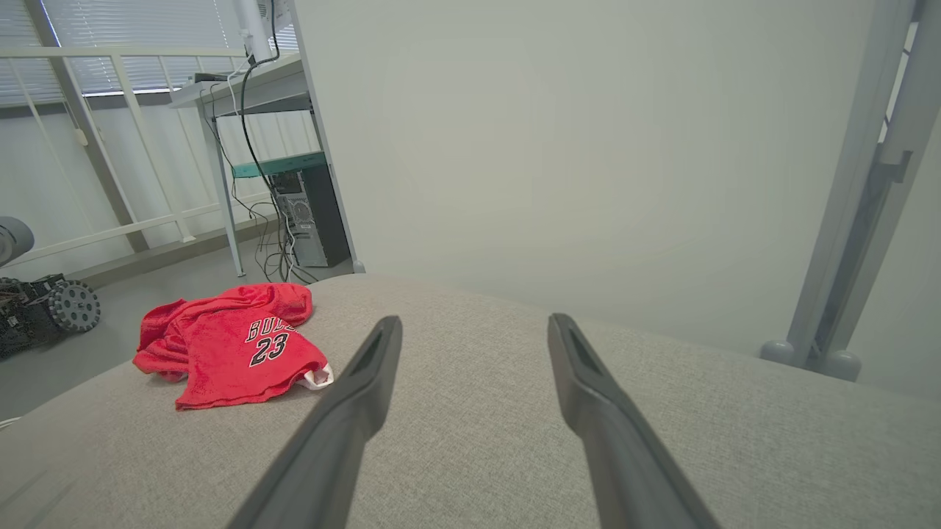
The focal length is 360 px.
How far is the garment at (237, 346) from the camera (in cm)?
33.1
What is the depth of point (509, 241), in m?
0.724
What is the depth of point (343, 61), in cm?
79.3
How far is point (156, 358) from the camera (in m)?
0.335
